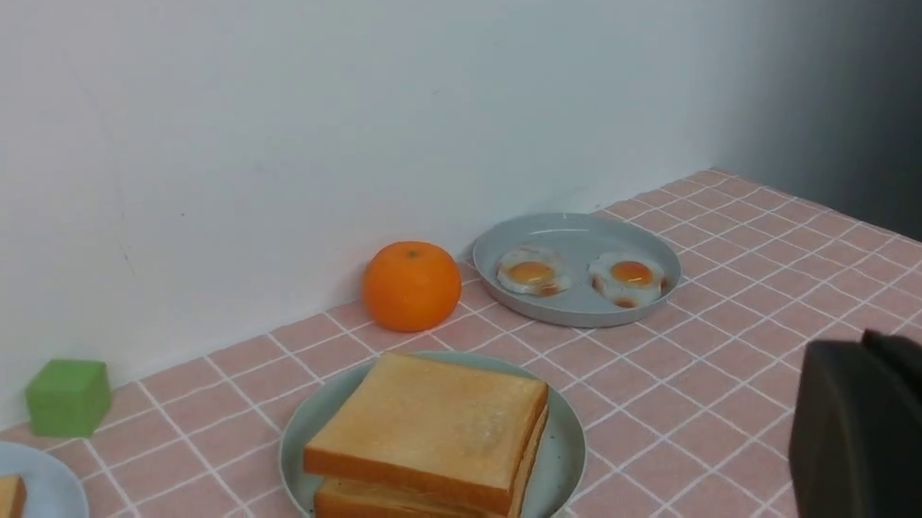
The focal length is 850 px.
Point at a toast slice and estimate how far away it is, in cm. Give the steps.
Location: (427, 434)
Opposite edges: (339, 408), (525, 449)
Size in pixels = √((525 − 339)² + (449 − 408)²) = 190 px
True size ≈ 11.8 cm
Depth = focal length × true size ÷ size in pixels = 850 × 11.8 ÷ 190 = 52.8 cm
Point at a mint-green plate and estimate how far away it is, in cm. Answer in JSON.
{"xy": [557, 472], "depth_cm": 55.5}
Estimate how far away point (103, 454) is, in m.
0.553
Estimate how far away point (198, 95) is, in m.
0.574
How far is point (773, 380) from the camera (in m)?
0.699
